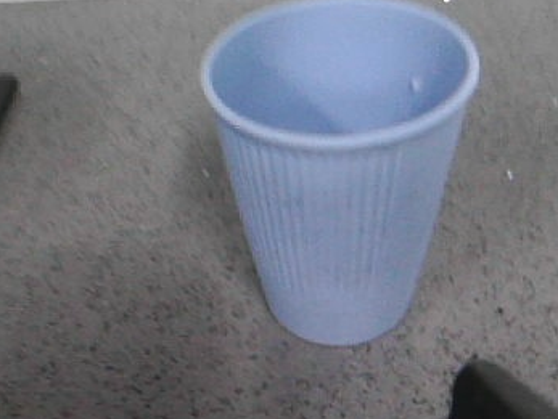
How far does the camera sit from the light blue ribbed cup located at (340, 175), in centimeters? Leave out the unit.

21.4

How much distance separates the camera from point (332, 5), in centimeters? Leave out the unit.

26.2

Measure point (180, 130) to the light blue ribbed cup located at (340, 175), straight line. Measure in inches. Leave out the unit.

7.7

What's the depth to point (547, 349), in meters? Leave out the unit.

0.285

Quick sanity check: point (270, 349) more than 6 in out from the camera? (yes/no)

yes

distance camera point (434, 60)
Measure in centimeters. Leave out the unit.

25.6

